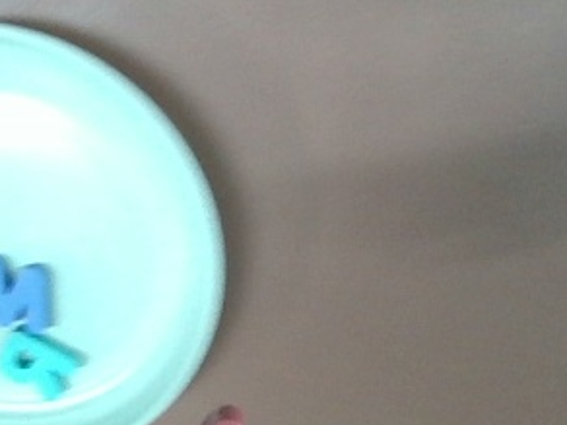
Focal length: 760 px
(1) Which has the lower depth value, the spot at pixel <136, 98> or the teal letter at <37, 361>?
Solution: Should be the spot at pixel <136, 98>.
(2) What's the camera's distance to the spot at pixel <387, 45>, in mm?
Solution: Close to 313 millimetres.
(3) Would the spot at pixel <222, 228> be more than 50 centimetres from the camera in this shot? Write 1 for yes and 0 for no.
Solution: 0
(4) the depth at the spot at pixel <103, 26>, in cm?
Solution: Close to 30.7 centimetres.
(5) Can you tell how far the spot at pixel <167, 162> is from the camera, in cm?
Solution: I'd say 30.6 centimetres.
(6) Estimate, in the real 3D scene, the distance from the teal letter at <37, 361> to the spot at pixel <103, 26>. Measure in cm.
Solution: My estimate is 15.4 centimetres.
